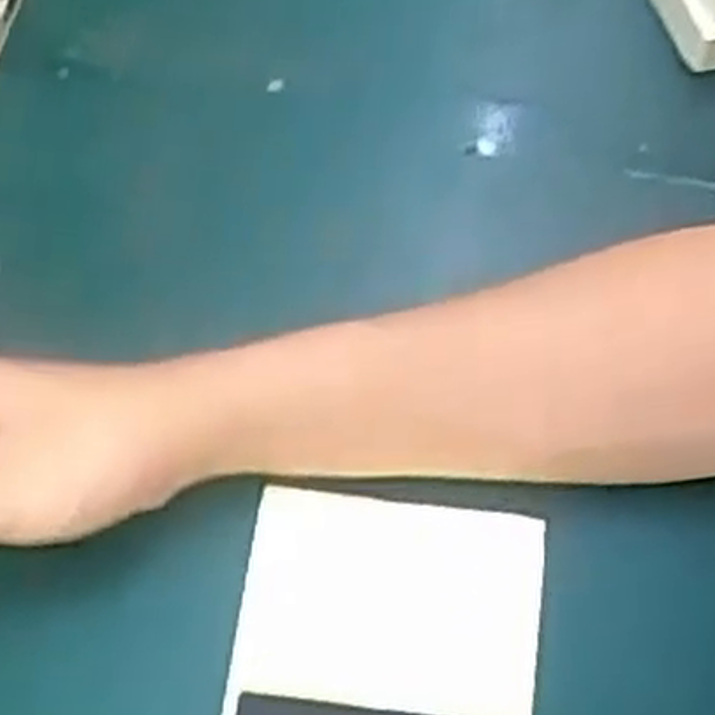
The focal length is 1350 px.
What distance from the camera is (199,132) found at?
0.58 metres

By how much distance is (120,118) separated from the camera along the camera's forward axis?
57.7 centimetres

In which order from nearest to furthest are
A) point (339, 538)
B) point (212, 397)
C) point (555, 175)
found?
point (212, 397) → point (339, 538) → point (555, 175)

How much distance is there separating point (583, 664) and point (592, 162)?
0.21 metres

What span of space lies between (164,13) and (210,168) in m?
0.09

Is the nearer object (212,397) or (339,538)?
(212,397)

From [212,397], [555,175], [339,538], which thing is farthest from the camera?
[555,175]

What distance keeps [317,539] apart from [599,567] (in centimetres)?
10.6

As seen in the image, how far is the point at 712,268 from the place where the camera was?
1.556 feet

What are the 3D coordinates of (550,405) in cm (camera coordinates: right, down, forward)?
(6.8, 1.7, 47.3)

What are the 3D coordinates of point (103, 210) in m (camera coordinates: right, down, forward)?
(-0.106, -0.062, 0.566)

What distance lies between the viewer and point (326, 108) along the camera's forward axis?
1.924 feet

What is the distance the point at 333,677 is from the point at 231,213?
0.19 meters

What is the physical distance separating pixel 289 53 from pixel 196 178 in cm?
7.6

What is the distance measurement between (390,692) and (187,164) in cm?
23.1

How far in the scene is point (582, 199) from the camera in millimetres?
566

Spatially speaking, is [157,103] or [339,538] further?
[157,103]

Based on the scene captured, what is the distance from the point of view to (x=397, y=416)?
473 mm

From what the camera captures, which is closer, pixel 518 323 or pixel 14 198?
pixel 518 323

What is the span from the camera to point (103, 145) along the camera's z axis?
57.2 centimetres

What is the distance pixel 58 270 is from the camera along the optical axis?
1.847 feet

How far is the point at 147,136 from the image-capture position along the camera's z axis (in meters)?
0.57

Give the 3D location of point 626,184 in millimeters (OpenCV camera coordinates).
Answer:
(114, -74, 564)
